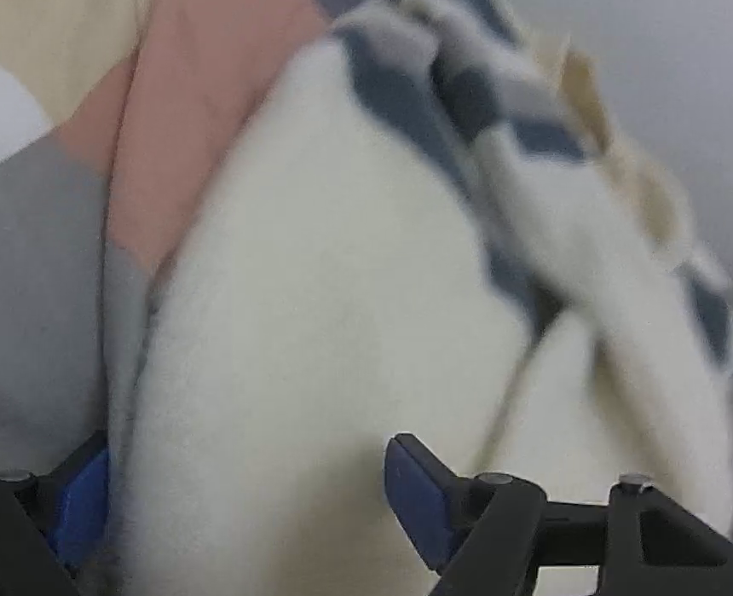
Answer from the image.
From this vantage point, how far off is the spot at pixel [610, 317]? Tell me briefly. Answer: The camera is separated from the spot at pixel [610, 317] by 33.9 cm.
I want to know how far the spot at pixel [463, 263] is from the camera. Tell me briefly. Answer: The z-distance from the camera to the spot at pixel [463, 263] is 29.8 cm.
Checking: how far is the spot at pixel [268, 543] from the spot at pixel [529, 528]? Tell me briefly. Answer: Straight-line distance, the spot at pixel [268, 543] to the spot at pixel [529, 528]: 8.1 cm.
